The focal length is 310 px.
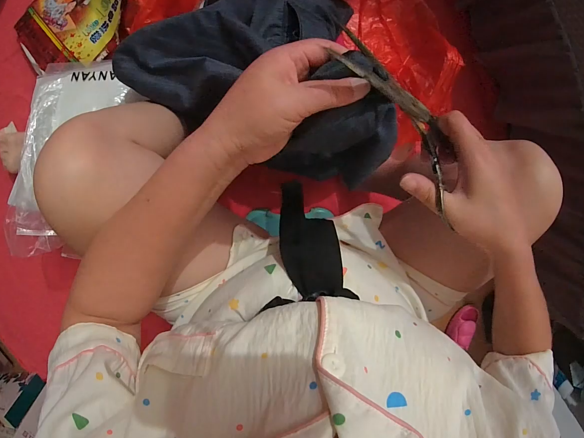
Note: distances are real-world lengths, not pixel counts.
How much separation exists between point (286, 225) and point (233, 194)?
39.9 centimetres

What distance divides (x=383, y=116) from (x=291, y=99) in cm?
7.5

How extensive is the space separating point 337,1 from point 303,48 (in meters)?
0.479

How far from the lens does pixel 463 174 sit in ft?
0.789

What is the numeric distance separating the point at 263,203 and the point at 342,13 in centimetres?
47.3

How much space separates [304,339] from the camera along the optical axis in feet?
0.612

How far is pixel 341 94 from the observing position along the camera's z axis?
21.1cm

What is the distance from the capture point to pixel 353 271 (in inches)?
12.05

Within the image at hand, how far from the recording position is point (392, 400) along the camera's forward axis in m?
0.167

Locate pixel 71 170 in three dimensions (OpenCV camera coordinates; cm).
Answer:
(-19.2, -4.5, 21.8)

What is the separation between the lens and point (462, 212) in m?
0.239

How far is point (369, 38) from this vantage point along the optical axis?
23.94 inches

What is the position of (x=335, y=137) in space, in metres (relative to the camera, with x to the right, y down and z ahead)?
(0.036, -0.065, 0.239)

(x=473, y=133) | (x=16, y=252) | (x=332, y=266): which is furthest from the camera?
(x=16, y=252)

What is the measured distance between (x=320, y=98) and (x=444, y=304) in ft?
1.126

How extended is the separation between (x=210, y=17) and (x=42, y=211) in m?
0.331

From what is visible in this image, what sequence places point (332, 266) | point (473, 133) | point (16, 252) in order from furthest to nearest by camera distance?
point (16, 252)
point (332, 266)
point (473, 133)

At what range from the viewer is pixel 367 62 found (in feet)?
0.663

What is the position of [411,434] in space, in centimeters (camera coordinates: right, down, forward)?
(7.3, 12.2, 13.5)

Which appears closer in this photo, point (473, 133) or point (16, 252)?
point (473, 133)

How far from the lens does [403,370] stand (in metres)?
0.183

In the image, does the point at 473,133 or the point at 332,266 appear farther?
the point at 332,266
